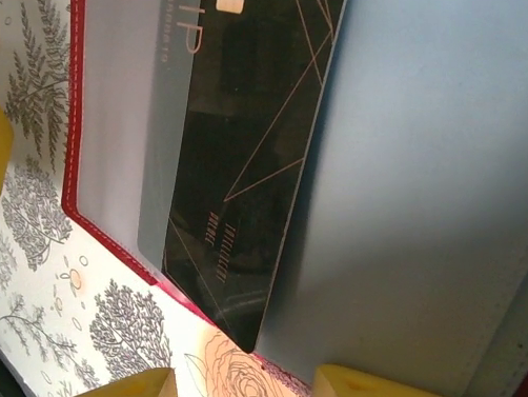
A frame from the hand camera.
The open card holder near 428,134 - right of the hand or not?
yes
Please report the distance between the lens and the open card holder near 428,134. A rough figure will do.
~3 inches
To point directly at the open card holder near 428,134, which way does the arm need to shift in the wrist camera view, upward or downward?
up
